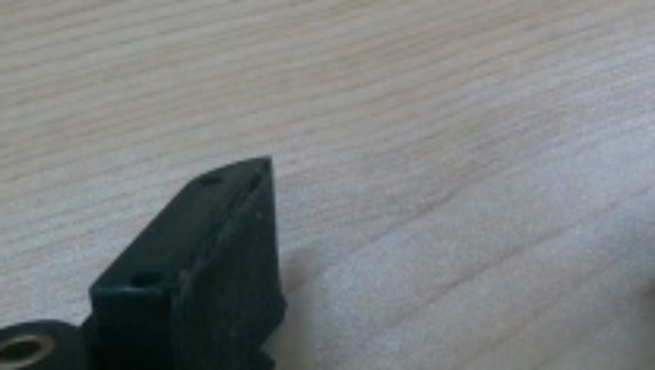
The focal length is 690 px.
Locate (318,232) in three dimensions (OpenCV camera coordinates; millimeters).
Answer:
(-1, 8, 111)

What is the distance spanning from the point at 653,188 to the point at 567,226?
0.65 inches

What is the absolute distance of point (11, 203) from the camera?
0.394 feet

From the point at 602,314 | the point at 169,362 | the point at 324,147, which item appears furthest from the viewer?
the point at 324,147

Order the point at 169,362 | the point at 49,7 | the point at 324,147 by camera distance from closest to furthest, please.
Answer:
the point at 169,362
the point at 324,147
the point at 49,7

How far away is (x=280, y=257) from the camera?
110 mm

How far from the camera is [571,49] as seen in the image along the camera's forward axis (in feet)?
0.40

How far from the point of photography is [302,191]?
0.376ft

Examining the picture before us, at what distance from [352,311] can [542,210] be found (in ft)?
0.11

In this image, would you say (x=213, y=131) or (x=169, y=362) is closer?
(x=169, y=362)

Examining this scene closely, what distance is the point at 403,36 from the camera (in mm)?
128

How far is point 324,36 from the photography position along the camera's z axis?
0.13 metres

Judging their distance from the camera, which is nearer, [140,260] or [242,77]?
[140,260]

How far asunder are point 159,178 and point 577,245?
69 millimetres

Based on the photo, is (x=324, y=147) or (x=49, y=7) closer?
(x=324, y=147)

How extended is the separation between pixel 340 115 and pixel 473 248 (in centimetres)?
3.4

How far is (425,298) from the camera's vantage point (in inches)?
4.07

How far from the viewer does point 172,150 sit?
4.78 inches

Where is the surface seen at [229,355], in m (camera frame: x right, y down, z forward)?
(-0.011, 0.019, 0.078)

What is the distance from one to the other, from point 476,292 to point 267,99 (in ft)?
0.17

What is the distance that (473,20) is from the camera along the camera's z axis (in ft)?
0.42

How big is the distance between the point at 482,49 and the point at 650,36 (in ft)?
0.10

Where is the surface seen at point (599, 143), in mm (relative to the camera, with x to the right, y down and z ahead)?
(47, -7, 112)
